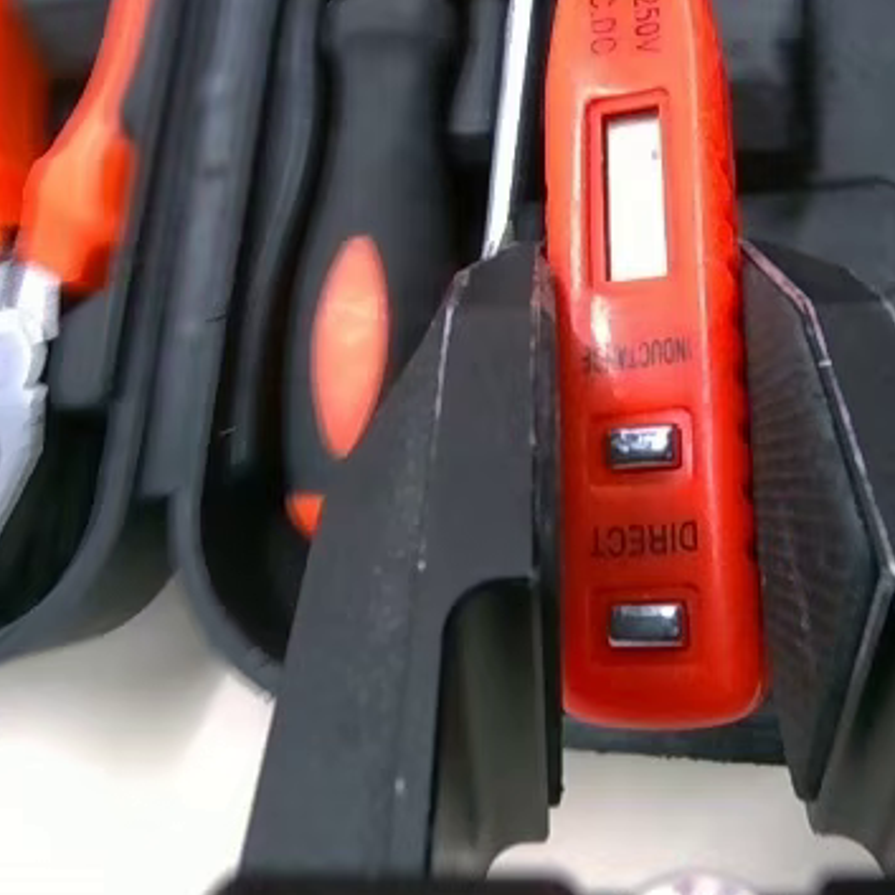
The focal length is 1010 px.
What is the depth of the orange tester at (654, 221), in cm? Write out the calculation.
Actual span ~ 1.8 cm
Endpoints: (545, 225), (737, 218)
Span in the image = sqrt((737 - 545)**2 + (225 - 218)**2) = 192 px
Distance from the camera = focal length * actual span / span in the image = 1010 * 1.8 / 192 = 9.5 cm
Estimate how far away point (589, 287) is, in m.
0.090
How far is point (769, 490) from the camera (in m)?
0.078
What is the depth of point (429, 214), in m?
0.161
